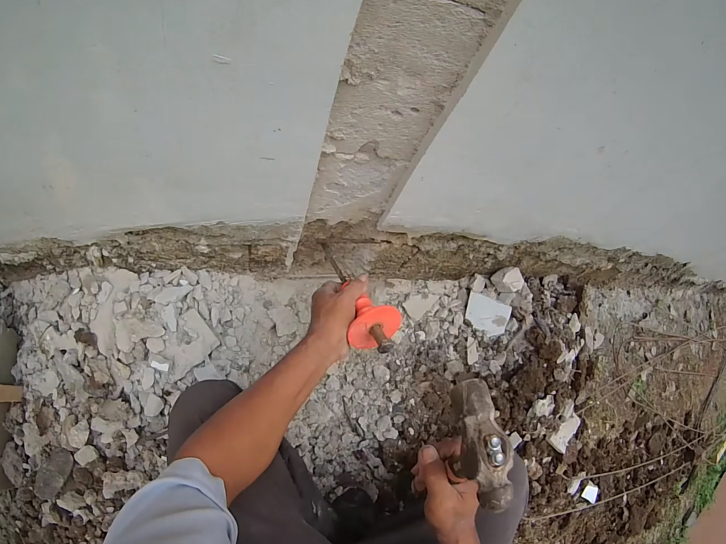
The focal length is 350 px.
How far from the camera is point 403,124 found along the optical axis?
32.4 cm

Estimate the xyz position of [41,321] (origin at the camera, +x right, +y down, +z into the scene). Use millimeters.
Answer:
(-610, 79, 438)

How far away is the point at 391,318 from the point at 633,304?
1.080 metres

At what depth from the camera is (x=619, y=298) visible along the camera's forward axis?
94.1 centimetres

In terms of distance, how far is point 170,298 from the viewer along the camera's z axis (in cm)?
51.3

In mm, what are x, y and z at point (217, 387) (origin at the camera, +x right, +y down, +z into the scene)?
(-200, 159, 428)

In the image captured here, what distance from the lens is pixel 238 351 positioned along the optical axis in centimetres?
60.4

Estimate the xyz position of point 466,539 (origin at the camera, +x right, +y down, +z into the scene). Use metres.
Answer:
(0.122, 0.288, 0.281)

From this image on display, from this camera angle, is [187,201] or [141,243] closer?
[187,201]

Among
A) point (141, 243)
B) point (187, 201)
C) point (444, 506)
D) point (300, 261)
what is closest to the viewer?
point (444, 506)

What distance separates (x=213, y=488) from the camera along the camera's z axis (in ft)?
0.897

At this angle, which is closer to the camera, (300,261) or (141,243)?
(141,243)

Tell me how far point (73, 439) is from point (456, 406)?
24.01 inches

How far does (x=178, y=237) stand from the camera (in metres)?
0.455

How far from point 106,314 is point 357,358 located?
516 millimetres

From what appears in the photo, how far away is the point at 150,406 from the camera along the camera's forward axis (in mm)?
466

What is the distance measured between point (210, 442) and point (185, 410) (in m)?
0.095

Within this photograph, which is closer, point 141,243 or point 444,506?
point 444,506

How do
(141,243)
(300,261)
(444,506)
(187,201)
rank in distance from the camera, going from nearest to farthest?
(444,506), (187,201), (141,243), (300,261)

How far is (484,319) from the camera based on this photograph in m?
0.745

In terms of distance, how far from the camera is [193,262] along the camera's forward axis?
54.3cm

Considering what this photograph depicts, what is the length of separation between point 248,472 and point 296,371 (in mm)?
140

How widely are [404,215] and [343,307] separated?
14.9 centimetres
